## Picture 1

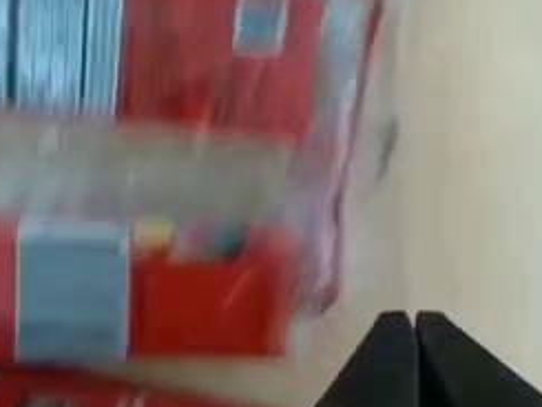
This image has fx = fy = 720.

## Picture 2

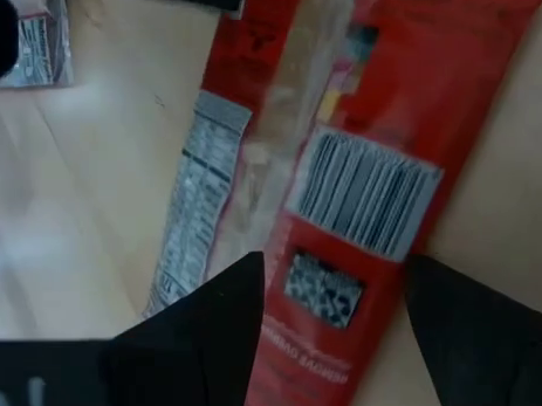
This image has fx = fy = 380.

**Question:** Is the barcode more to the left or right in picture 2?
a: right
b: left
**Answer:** a

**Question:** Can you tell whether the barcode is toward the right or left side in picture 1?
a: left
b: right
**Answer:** a

